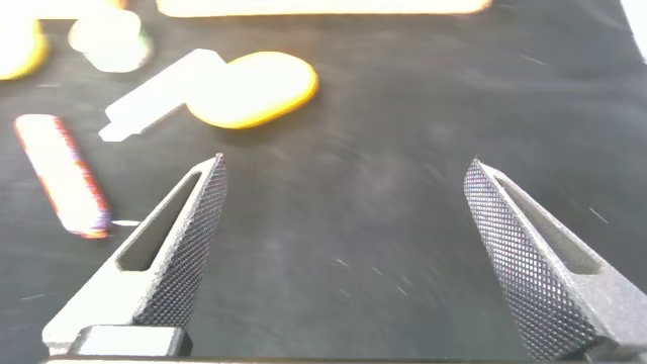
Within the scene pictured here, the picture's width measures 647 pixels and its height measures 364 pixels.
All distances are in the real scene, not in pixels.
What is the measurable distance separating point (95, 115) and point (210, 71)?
0.463 ft

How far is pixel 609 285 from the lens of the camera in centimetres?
7.4

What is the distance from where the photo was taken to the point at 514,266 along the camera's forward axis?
0.305 feet

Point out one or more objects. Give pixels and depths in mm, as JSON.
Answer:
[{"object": "mango", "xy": [253, 90], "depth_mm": 307}]

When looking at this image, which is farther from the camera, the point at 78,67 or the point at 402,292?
the point at 78,67

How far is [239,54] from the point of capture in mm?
382

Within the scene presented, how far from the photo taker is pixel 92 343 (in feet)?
0.211

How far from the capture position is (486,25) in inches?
13.76

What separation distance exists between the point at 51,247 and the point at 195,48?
0.263m

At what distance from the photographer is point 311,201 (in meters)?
0.300

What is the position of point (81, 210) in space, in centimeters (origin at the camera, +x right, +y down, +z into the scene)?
(-22.4, 2.4, 30.4)

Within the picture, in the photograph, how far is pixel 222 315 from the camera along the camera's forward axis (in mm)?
271

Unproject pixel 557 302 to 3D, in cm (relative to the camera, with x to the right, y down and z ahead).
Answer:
(5.5, 2.7, 7.5)

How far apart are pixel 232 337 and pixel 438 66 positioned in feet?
1.052

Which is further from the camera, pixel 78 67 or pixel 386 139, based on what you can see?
pixel 78 67

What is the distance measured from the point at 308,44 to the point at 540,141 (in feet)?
0.837

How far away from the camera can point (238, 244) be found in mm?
294

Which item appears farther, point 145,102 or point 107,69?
point 107,69
